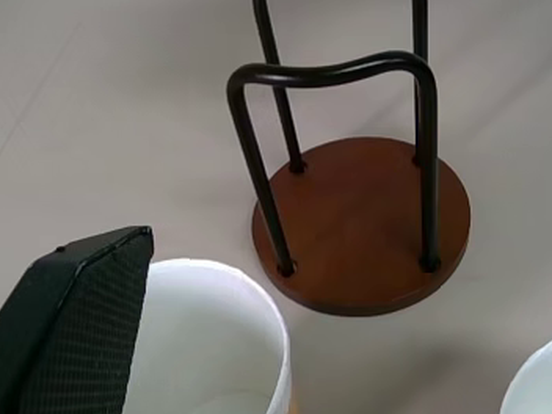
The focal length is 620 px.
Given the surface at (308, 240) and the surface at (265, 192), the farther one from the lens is the surface at (308, 240).
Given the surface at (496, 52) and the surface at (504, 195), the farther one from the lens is the surface at (496, 52).
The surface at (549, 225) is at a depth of 11.0 inches.
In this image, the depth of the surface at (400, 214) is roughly 11.5 inches.
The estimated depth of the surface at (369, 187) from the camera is 12.1 inches.
